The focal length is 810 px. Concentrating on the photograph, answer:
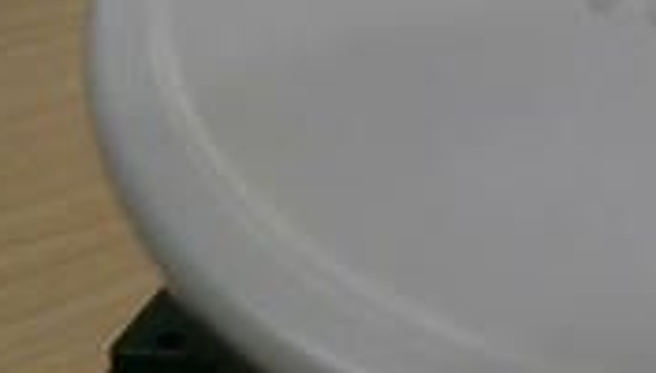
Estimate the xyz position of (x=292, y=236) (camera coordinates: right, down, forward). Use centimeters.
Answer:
(-0.2, 0.4, 6.4)

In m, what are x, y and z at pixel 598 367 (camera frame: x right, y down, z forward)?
(0.019, 0.013, 0.055)

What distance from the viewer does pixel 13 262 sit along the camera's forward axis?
0.219 metres

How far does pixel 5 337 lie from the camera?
0.205m

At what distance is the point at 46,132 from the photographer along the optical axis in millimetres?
247

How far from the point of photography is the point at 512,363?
0.056 m

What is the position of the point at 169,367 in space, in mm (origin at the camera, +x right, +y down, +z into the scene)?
(-16, 19, 86)

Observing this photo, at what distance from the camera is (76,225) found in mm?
224

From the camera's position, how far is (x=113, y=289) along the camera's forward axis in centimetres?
20.9

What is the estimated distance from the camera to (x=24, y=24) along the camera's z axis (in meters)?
0.281

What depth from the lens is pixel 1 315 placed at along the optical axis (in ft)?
0.686

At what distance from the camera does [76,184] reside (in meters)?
0.233
